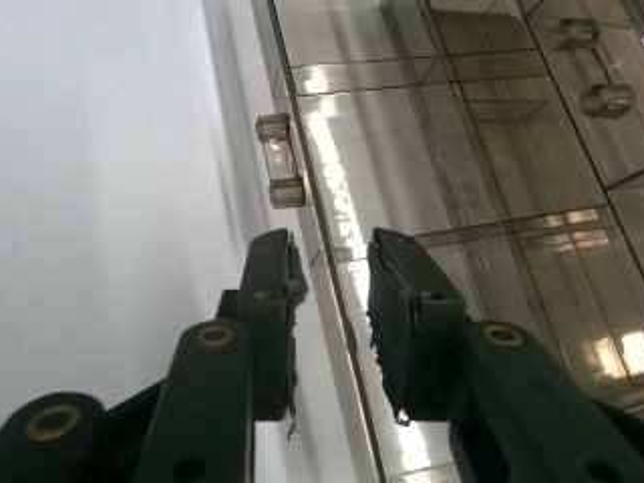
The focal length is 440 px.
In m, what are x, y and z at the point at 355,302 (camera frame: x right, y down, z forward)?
(0.014, 0.026, 0.186)

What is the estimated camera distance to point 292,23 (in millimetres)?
228

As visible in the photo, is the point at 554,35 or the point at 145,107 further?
the point at 145,107

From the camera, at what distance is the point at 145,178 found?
0.576ft

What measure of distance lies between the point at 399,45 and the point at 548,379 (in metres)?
0.218

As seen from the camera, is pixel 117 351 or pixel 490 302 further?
pixel 490 302

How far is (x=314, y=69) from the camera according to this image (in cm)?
22.3

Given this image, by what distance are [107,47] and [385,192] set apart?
0.143m

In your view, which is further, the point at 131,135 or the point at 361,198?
the point at 361,198

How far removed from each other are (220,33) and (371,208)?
4.49 inches

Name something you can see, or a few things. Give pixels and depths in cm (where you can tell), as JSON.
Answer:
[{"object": "smoked clear box", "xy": [471, 151]}, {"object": "small clasp", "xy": [282, 174], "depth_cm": 14.9}]

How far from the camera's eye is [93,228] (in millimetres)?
162

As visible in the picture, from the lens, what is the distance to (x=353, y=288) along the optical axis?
18.8 cm

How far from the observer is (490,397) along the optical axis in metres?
0.064

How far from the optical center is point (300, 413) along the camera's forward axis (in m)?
0.164

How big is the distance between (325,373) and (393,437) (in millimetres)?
36

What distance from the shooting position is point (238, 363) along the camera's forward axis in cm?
6.5

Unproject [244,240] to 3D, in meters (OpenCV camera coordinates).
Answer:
(-0.032, 0.000, 0.180)
